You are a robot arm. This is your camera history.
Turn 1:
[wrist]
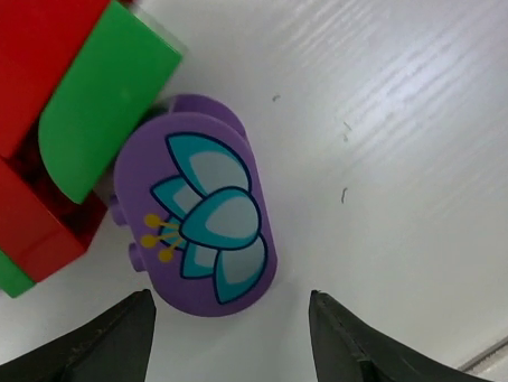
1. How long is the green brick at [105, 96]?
1.7 inches
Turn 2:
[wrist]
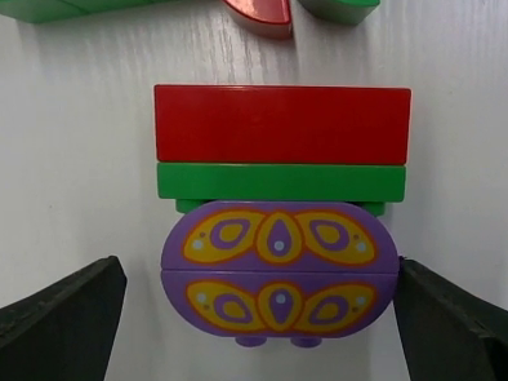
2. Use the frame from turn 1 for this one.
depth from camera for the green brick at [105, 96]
4.1 inches
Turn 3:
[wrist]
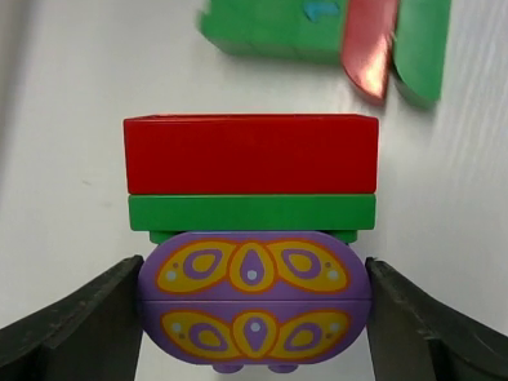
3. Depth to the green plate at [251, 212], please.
5.0 inches
